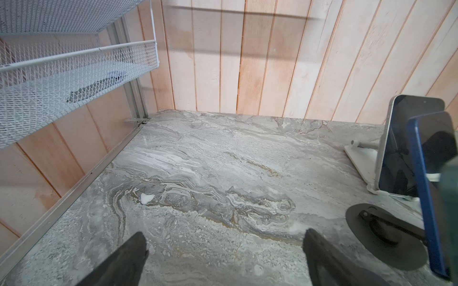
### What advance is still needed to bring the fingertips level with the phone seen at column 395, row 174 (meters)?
About 0.144 meters

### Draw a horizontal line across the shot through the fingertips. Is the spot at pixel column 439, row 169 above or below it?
Above

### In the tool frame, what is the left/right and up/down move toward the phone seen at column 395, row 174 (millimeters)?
273 millimeters to the right; 60 millimeters down

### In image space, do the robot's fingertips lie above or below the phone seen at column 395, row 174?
Below

